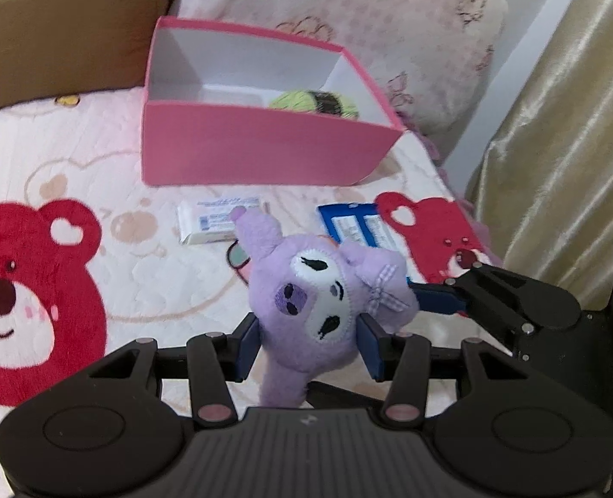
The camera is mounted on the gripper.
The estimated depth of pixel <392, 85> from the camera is 51.1 cm.
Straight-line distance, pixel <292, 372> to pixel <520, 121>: 74.0 cm.
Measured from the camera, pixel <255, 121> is 27.4 cm away.
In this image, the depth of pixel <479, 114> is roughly 84.1 cm.
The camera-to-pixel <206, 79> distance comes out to 41.0 cm.
